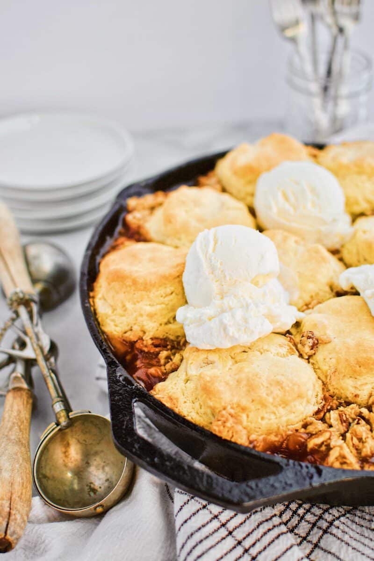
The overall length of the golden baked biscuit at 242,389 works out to 7.9 cm.
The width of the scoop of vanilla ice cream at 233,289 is 6.0 cm.
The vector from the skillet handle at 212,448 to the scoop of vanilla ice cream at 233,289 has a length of 8.0 cm.
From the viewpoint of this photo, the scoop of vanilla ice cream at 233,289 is 40.5 cm away.
